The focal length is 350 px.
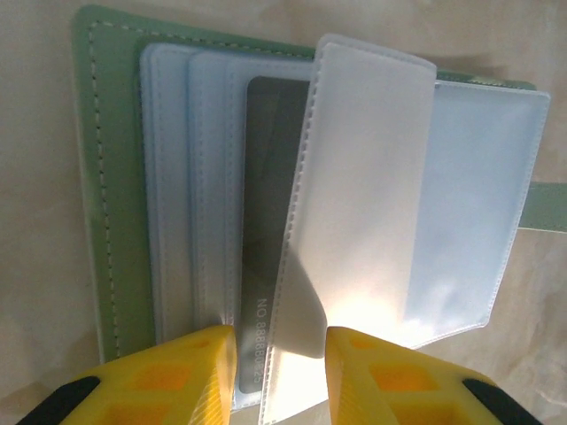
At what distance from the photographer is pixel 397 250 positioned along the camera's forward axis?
10.3cm

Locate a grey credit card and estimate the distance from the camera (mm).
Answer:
[270, 204], 87 mm

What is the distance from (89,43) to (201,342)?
0.07 meters

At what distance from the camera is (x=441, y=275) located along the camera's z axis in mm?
125

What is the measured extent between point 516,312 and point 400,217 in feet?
0.47

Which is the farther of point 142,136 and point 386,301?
point 386,301

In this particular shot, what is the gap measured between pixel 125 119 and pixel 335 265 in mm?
60

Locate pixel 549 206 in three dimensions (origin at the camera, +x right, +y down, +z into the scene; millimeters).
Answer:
(113, -4, 144)

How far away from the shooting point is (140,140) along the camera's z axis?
76mm

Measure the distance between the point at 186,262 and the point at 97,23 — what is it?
0.05 metres

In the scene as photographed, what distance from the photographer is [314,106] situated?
0.07 meters

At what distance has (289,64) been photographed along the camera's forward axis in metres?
0.08

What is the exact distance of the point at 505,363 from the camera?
196mm

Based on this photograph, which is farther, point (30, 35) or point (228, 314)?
point (228, 314)

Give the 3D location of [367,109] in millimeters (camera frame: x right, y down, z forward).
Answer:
(21, -25, 81)

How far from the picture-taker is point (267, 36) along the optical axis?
0.289ft

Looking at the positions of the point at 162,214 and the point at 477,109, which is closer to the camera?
the point at 162,214

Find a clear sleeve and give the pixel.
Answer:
(364, 177)

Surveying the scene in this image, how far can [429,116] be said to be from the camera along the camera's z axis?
9.5 centimetres
